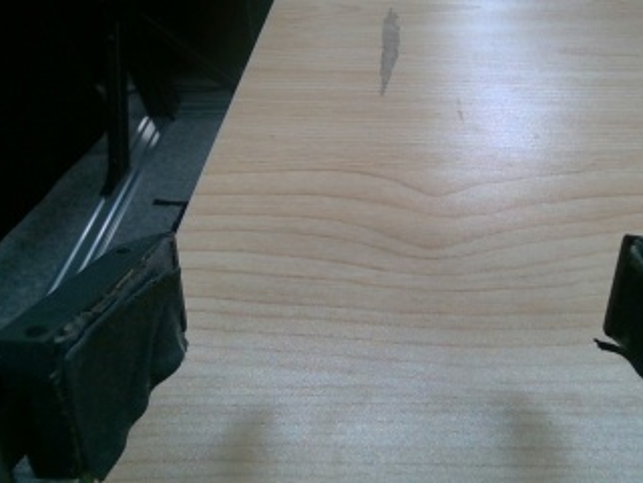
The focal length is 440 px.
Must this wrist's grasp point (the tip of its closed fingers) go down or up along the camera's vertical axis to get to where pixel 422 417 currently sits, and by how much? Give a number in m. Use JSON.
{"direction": "down", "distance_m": 0.038}

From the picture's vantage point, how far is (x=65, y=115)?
0.921 meters

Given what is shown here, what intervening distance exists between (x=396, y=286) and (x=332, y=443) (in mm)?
50

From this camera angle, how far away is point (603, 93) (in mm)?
192

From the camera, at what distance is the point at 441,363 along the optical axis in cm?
11.9

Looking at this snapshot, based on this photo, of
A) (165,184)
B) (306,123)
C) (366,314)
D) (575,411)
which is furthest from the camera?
(165,184)

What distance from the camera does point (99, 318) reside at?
0.214 feet

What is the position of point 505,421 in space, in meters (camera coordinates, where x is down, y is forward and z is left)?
(0.046, 0.107, -0.047)

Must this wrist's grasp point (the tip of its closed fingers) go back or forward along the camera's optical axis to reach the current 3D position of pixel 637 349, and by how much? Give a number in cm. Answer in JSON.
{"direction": "back", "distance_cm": 3.4}

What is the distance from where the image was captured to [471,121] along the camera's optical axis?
0.186 metres

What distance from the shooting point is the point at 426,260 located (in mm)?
141

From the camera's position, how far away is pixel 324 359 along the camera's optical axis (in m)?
0.123

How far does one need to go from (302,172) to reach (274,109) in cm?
4.6

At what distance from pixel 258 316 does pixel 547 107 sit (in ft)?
0.512

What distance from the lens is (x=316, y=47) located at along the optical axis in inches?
9.30

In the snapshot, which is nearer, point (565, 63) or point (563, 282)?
point (563, 282)

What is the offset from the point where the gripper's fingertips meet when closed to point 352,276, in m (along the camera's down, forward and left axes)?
(0.004, 0.027, 0.007)

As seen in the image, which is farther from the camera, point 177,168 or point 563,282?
point 177,168

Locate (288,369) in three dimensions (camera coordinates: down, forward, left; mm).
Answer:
(35, 122, 9)

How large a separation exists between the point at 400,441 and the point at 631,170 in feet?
0.449

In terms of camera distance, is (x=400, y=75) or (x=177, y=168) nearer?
(x=400, y=75)

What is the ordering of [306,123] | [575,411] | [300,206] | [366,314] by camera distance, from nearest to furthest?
[575,411] → [366,314] → [300,206] → [306,123]

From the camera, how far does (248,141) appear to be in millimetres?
188

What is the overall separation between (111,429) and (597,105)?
21.5 cm

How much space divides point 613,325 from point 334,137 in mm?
130

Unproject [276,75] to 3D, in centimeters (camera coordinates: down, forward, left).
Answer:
(-8.3, 22.0, 2.2)

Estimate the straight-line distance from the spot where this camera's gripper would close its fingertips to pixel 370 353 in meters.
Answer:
0.026
